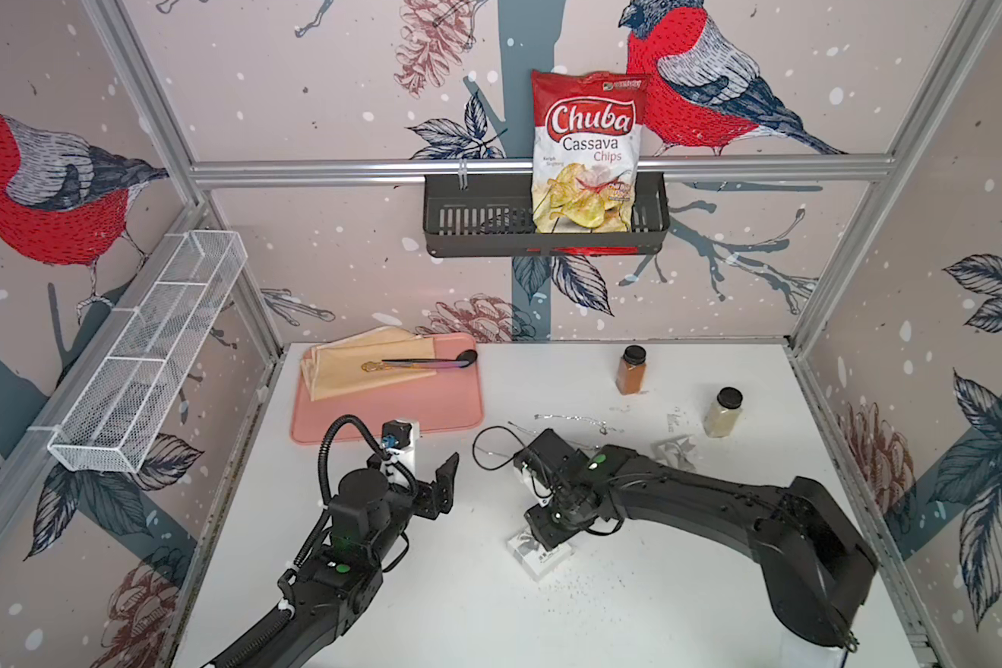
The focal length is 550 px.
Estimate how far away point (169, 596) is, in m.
0.91
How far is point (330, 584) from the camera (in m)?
0.61
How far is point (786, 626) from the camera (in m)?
0.52
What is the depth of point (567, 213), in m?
0.89
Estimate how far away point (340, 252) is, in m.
1.09
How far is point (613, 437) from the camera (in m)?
1.08
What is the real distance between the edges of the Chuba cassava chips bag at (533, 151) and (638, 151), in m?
0.16
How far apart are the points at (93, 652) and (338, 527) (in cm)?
45.5
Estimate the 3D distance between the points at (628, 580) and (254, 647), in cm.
58.5
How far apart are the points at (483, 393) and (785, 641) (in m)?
0.71
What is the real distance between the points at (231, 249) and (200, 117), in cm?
22.1
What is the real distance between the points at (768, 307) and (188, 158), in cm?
115.5
